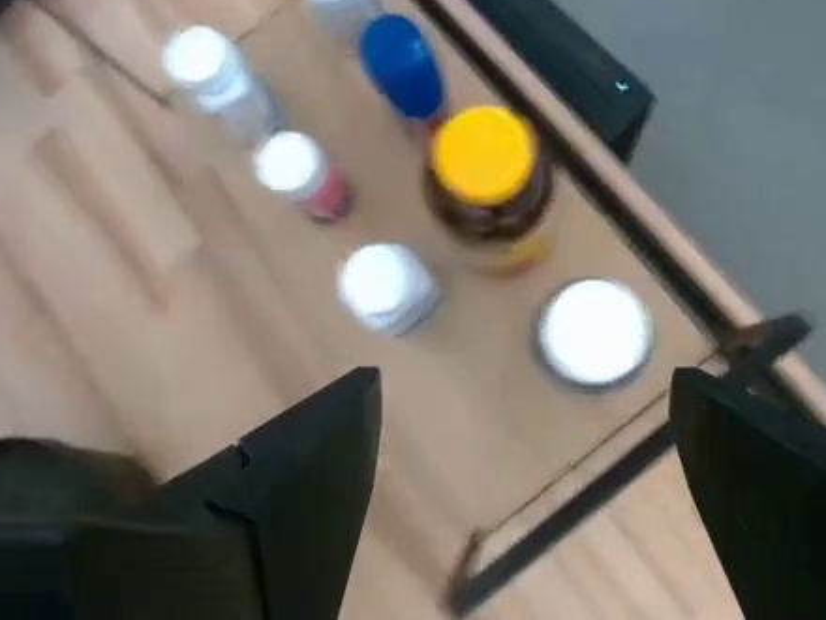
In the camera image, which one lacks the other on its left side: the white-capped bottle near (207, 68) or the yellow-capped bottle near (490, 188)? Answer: The white-capped bottle
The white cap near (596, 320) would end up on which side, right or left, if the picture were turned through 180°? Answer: Left
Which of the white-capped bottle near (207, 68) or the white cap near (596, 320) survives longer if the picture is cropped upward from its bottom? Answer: The white-capped bottle
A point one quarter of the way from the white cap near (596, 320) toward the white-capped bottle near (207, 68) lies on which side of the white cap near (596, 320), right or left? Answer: Left
